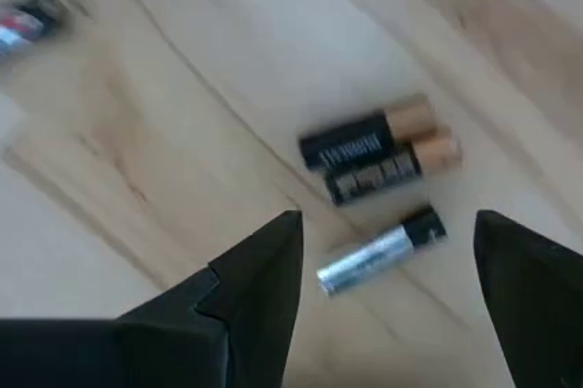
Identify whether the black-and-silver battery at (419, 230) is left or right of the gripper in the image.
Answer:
right
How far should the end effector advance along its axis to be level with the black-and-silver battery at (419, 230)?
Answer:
0.047 metres
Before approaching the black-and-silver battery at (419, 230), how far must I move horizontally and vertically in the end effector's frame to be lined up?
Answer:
right: 0.016 metres; down: 0.028 metres
